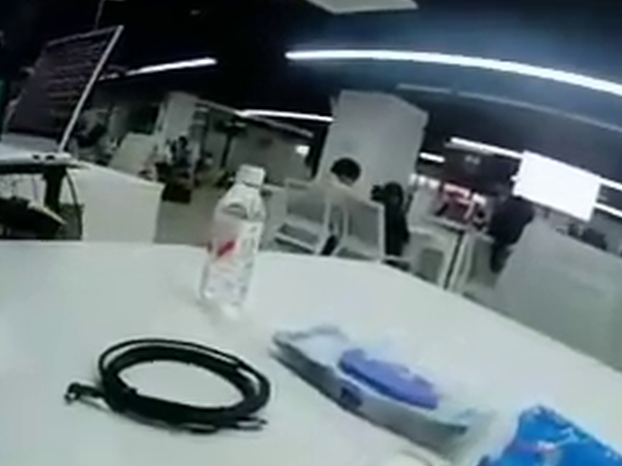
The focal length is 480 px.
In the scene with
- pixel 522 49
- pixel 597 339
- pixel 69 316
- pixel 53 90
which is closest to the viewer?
pixel 69 316

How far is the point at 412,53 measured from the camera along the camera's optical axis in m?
4.475

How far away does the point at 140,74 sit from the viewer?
568.1cm

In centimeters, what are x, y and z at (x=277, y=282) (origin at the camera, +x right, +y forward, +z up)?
(-5.4, 80.4, -8.1)

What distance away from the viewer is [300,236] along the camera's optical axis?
147.90 inches

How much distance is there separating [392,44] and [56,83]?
14.078 ft

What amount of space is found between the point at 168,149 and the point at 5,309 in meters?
5.376

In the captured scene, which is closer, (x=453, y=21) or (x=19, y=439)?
(x=19, y=439)

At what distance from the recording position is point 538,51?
3.666m

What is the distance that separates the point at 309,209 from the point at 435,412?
3.374 meters

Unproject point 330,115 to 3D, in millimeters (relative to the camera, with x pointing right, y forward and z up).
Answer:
(222, 5537, 1378)

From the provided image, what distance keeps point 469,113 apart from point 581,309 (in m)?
4.559

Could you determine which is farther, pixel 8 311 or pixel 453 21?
pixel 453 21

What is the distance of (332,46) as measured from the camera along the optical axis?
16.200 feet

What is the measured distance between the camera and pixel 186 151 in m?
5.554

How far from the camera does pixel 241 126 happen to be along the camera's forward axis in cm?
566.3

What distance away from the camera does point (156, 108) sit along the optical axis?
18.726 ft

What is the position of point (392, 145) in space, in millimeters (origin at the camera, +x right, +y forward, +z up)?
(871, 5243, 987)

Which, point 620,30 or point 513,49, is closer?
point 620,30

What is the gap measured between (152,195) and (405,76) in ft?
12.717

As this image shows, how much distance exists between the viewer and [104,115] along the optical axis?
18.256 feet

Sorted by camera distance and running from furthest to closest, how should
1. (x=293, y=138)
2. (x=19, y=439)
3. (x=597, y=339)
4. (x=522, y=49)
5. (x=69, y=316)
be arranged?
(x=293, y=138) → (x=522, y=49) → (x=597, y=339) → (x=69, y=316) → (x=19, y=439)

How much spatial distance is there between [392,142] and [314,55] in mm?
1275
